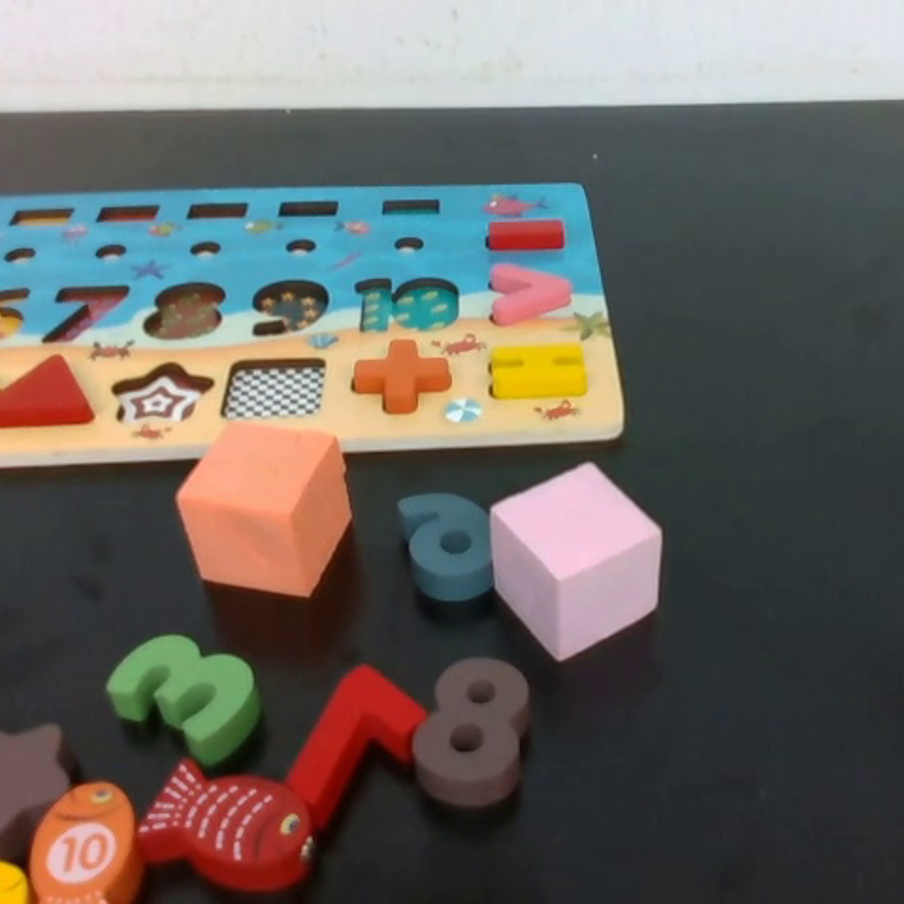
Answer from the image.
Operator: Is the lilac cube more than 0.04 metres wide, edge to edge? Yes or no?
Robot: Yes
Operator: Work out how far the lilac cube is from the camera's viewpoint. I need it in m. Round it. Tell me briefly.
Robot: Close to 0.33 metres.
